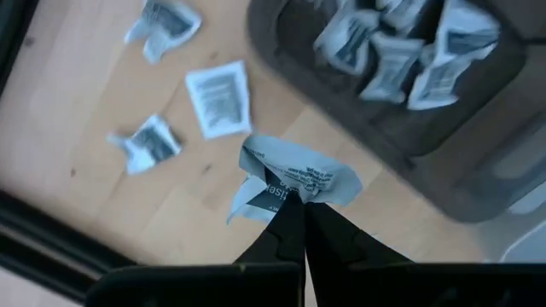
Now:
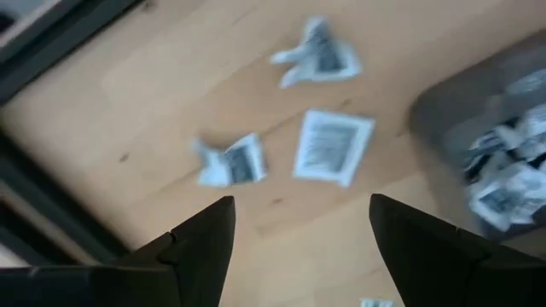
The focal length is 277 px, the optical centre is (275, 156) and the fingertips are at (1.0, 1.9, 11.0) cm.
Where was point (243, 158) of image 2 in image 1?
[156, 137]
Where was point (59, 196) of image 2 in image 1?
[43, 221]
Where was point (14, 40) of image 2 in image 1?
out of view
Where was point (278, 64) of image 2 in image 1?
[132, 42]
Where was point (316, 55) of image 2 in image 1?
[156, 21]
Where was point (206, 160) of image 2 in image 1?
[128, 150]
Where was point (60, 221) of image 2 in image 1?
[51, 241]
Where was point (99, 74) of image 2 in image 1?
[25, 103]
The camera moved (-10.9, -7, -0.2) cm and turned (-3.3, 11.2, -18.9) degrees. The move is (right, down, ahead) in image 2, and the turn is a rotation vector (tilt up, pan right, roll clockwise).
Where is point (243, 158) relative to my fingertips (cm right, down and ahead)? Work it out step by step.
In image 1: (156, 137)
Lens distortion: small
Without the rotation = (156, 137) rotated by (3.3, -11.2, 18.9) degrees = (102, 66)
Shift in x = 102 - 243 = -141 px
Pixels from centre = 102 - 275 = -173 px
Depth = (focal length × move right - pixels from centre × move ahead) / shift = (277 × (-10.9) - (-173) × (-0.2)) / (-141) = (-3019.3 - 34.6) / (-141) = -3053.9 / (-141) = 21.7 cm
Right of the camera = (x - centre x) × depth / focal length = (243 - 275) × 21.7 / 277 = -2.5 cm
Down from the camera = (y - centre y) × depth / focal length = (158 - 156) × 21.7 / 277 = 0.2 cm
Offset = (right, down, depth) - fingertips = (-2.5, 0.2, 21.7) - (1.0, 1.9, 11.0) = (-3.5, -1.7, 10.7) cm
Would the fingertips close on that exact spot? no
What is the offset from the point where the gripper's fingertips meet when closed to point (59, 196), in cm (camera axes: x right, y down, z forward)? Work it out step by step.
In image 1: (43, 221)
Lens distortion: small
Without the rotation = (43, 221) rotated by (3.3, -11.2, 18.9) degrees = (-76, 112)
Shift in x = -76 - 59 = -135 px
Pixels from centre = -76 - 275 = -351 px
Depth = (focal length × move right - pixels from centre × move ahead) / shift = (277 × (-10.9) - (-351) × (-0.2)) / (-135) = (-3019.3 - 70.2) / (-135) = -3089.5 / (-135) = 22.9 cm
Right of the camera ≈ -18.1 cm
Down from the camera ≈ 3.4 cm
Offset = (right, down, depth) - fingertips = (-18.1, 3.4, 22.9) - (1.0, 1.9, 11.0) = (-19.1, 1.5, 11.9) cm
Would the fingertips close on that exact spot? no
